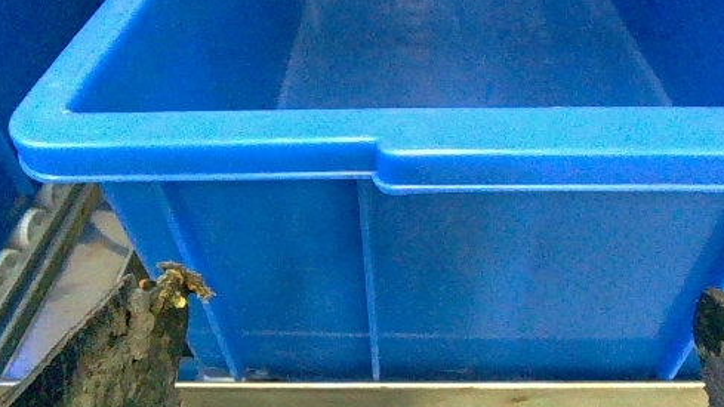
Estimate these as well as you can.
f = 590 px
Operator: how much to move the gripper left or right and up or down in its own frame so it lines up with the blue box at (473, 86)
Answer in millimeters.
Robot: 58 mm right, 119 mm down
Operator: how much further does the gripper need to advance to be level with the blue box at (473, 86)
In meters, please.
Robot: 0.387 m
